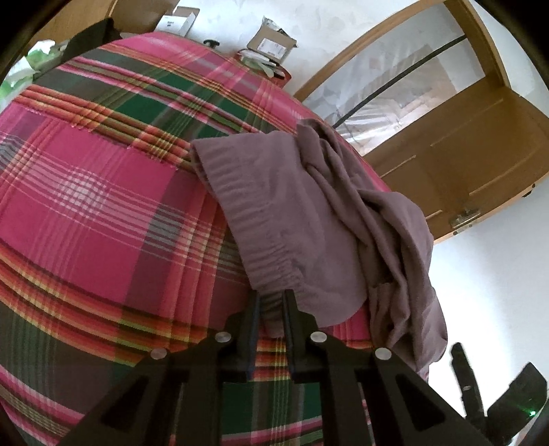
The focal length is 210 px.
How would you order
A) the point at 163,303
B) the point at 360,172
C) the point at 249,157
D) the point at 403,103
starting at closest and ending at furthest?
1. the point at 163,303
2. the point at 249,157
3. the point at 360,172
4. the point at 403,103

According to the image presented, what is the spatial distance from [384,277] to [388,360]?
146 mm

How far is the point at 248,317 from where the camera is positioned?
0.10 metres

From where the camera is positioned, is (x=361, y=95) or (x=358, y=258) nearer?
(x=358, y=258)

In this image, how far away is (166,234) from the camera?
134 millimetres

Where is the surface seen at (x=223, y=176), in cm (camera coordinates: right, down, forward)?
(-3.4, -4.4, 13.6)

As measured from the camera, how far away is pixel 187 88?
20.0 centimetres

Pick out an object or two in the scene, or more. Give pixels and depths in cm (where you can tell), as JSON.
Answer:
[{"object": "plaid bedspread", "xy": [102, 192], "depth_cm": 11.0}, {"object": "wooden door", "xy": [480, 164]}, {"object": "garment", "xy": [308, 219], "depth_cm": 16.2}]

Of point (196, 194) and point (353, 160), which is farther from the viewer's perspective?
point (353, 160)

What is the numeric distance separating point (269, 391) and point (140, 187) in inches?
7.18

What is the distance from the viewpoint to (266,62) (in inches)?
29.48

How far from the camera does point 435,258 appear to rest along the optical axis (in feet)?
3.28

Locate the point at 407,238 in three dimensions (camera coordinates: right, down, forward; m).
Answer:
(0.128, -0.002, 0.172)

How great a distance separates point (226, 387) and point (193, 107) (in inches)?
10.66

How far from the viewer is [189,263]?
138 mm

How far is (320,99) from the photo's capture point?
1.28 meters

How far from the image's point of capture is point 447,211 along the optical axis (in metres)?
0.79

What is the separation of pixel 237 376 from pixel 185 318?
0.07m
